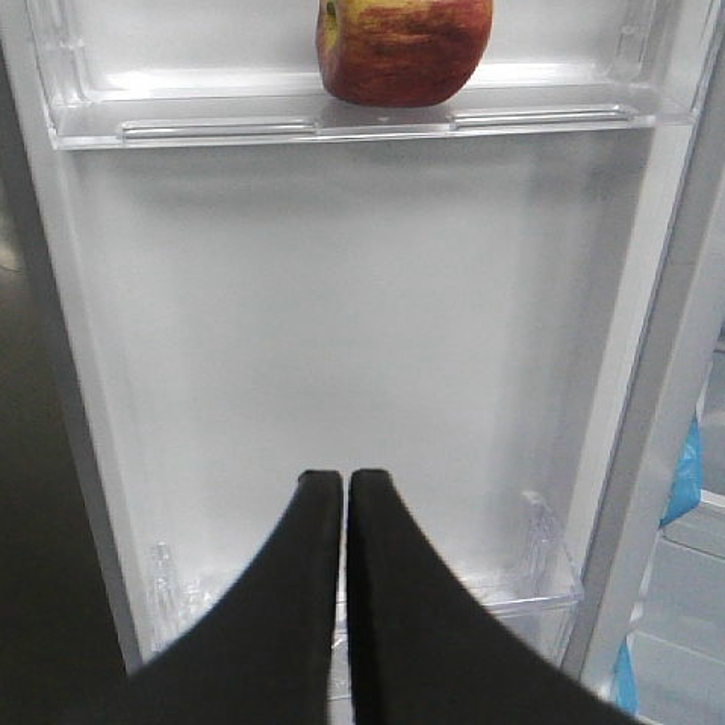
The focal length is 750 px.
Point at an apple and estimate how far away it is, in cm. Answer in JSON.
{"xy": [389, 52], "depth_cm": 28.5}
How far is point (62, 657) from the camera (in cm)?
119.6
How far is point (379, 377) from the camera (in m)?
0.435
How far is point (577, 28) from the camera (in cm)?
35.1
